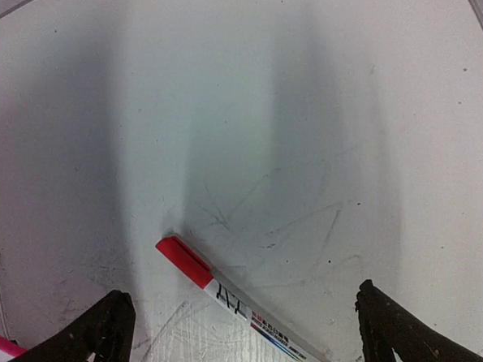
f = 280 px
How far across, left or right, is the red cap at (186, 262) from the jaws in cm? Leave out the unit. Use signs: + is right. -3.8
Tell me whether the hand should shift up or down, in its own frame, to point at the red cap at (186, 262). down
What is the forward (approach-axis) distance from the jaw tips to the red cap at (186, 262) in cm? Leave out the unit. 6.5
